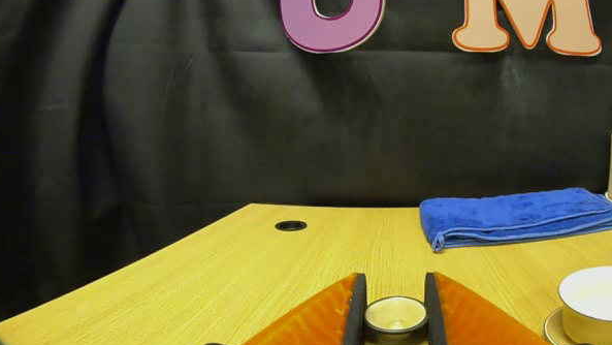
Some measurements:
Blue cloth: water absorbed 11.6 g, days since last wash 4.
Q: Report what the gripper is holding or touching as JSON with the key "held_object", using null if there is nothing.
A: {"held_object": "small round cup-like object"}
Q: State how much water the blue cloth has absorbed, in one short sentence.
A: The blue cloth has absorbed 11.6 g of water.
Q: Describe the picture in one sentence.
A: A gripper with orange fingers is at a light wooden table with a round cup-like object between its fingertips, a blue cloth and a white cup to the right, and a black curtain with colourful letters behind.
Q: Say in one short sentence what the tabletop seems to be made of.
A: It seems to be made of wood or a wood-effect laminate.
Q: How far into the scene is the table at pixel (232, 283), counting from the camera?
A: It's roughly 0.328 m from the lens.
